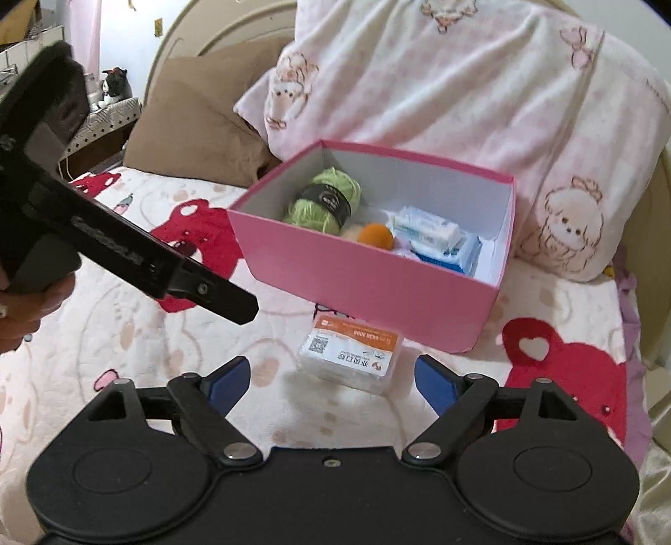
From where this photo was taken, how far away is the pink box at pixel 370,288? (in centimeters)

28.9 centimeters.

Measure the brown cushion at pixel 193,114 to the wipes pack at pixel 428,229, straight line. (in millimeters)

559 millimeters.

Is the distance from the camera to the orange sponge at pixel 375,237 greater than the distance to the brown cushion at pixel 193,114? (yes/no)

No.

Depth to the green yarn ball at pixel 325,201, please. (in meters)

0.379 meters.

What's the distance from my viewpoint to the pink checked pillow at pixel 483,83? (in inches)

12.0 inches.

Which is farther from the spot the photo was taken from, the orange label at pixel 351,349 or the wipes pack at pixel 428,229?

The wipes pack.

